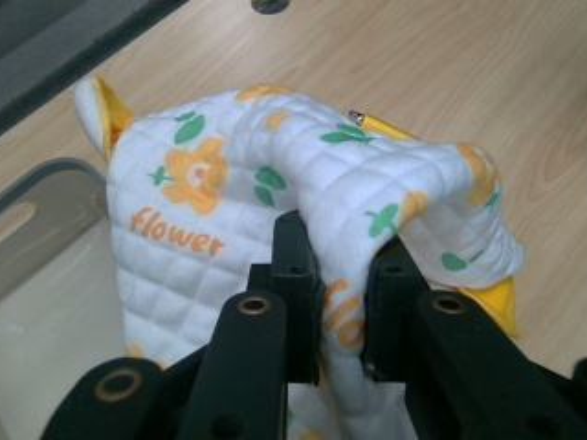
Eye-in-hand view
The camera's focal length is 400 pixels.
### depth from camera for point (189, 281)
12.5 centimetres.

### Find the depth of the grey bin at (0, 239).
31.6 centimetres.

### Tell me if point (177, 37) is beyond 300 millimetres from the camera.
Yep.

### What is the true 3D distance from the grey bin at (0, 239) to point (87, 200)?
7.1 centimetres.

